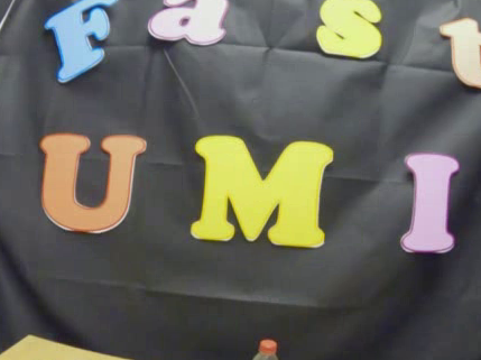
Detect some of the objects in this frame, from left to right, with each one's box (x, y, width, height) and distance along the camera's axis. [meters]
- orange foam letter: [40, 133, 107, 100]; 0.909 m
- yellow foam letter: [191, 136, 142, 112]; 0.944 m

